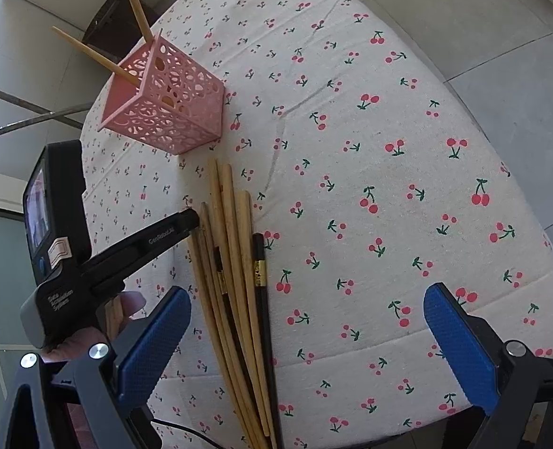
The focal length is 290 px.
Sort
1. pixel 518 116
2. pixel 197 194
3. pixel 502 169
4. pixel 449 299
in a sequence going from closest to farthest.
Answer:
pixel 449 299 → pixel 502 169 → pixel 197 194 → pixel 518 116

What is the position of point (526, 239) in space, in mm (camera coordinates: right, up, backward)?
(152, -12, -130)

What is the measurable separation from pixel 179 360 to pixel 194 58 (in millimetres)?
346

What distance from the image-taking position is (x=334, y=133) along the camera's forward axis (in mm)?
210

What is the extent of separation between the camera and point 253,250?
228 mm

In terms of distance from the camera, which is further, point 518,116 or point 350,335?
point 518,116

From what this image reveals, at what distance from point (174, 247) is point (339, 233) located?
0.174m

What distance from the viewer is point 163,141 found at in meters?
0.266

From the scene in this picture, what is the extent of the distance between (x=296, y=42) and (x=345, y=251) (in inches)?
7.96

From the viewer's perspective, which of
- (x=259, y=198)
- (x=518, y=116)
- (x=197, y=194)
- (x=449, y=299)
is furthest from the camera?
(x=518, y=116)

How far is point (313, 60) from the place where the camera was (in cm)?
22.9

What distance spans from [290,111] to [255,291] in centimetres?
15.0

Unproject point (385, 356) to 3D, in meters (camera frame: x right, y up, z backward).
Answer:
(0.070, -0.089, -0.169)

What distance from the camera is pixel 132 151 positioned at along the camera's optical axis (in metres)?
0.364

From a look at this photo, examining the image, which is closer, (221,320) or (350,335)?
(350,335)

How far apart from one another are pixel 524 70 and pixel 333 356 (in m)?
0.544

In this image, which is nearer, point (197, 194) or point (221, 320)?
point (221, 320)

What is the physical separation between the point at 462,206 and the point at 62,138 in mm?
951

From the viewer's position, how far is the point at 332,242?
0.200 meters

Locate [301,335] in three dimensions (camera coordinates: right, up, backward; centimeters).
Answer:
(1.7, -8.2, -20.3)

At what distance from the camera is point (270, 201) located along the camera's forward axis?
23.2 cm

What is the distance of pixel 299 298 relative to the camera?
208 mm

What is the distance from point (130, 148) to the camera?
0.368 m
